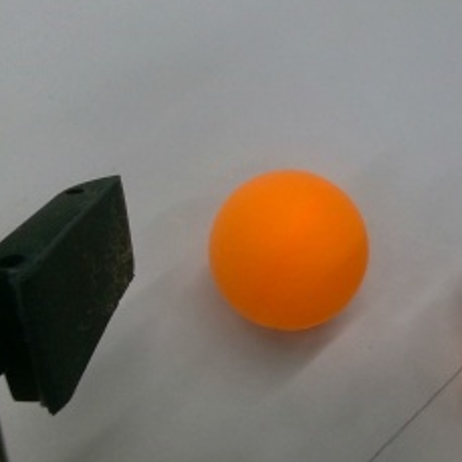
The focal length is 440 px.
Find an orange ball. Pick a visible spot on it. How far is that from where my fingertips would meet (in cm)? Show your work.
Where the fingertips would meet: at (301, 219), depth ≈ 10.8 cm
Orange ball: at (289, 241), depth ≈ 9.5 cm
Ahead = object depth - fingertip depth = 9.5 - 10.8 = -1.3 cm
Right of the fingertips ≈ -0.3 cm
Down from the fingertips ≈ 0.5 cm
Distance = √(ahead² + right² + down²) = √((-1.3)² + (-0.3)² + 0.5²) = 1.4 cm
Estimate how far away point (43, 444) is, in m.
0.105
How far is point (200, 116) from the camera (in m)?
0.146
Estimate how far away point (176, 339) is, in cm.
11.9
